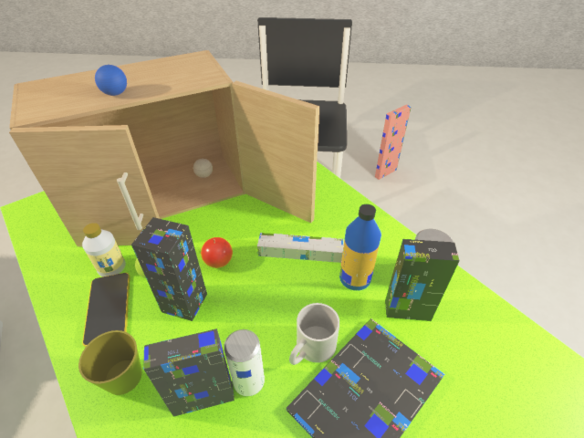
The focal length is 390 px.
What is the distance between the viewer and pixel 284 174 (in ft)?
2.905

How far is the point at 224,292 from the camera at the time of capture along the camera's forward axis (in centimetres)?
80.2

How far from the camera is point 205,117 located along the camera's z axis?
40.61 inches

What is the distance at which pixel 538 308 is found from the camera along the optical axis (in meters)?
1.646

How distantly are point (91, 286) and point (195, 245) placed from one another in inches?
8.91

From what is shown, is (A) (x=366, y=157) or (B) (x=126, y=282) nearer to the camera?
(B) (x=126, y=282)

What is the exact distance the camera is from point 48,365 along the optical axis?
1483mm

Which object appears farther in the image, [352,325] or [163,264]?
[352,325]

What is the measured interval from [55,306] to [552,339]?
3.155 ft

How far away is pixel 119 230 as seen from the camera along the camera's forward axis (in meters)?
0.856

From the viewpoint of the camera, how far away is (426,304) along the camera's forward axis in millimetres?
713

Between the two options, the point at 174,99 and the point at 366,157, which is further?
the point at 366,157

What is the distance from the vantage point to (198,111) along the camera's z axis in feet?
3.322

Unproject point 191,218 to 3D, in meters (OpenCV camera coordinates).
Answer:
(-0.248, -0.001, 0.956)

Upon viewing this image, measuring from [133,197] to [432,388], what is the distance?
2.166ft

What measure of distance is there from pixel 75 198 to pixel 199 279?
0.307m

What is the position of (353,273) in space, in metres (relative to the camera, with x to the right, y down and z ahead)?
(0.121, 0.107, 0.766)
